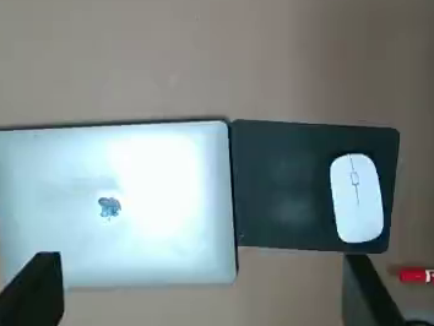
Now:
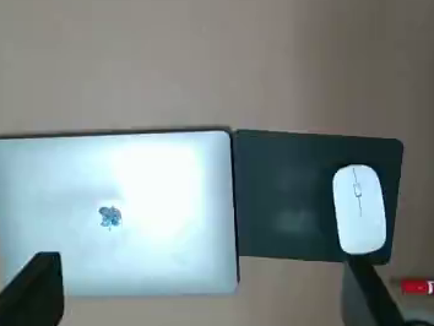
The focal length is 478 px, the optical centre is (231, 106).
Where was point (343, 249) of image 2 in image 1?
[341, 238]
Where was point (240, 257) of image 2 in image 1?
[239, 248]
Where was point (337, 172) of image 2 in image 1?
[335, 161]
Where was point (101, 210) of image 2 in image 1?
[100, 200]
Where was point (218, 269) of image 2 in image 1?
[218, 259]
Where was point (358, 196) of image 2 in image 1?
[355, 185]
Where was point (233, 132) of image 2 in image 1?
[231, 123]
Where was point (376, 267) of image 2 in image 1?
[374, 259]
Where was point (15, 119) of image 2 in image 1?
[14, 111]
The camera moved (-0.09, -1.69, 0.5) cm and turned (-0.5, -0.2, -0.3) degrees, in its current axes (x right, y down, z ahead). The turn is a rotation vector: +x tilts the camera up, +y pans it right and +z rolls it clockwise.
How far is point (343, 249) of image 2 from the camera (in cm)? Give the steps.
Match in image 1: (341, 238)
Lens distortion: small
With the camera's turn undone = (341, 238) rotated by (0.5, 0.2, 0.3) degrees = (342, 234)
Parallax in y = 234 - 249 = -15 px
Pixels from centre = 234 - 106 = 128 px
Depth = (focal length · move down - pixels from centre · move ahead) / parallax = (478 · (-1.69) - 128 · 0.5) / (-15) = (-807.82 - 64) / (-15) = -871.82 / (-15) = 58.1 cm
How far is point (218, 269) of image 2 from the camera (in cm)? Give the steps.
Match in image 1: (218, 259)
Lens distortion: small
With the camera's turn undone = (218, 259) rotated by (0.5, 0.2, 0.3) degrees = (219, 254)
Parallax in y = 254 - 269 = -15 px
Pixels from centre = 254 - 106 = 148 px
Depth = (focal length · move down - pixels from centre · move ahead) / parallax = (478 · (-1.69) - 148 · 0.5) / (-15) = (-807.82 - 74) / (-15) = -881.82 / (-15) = 58.8 cm
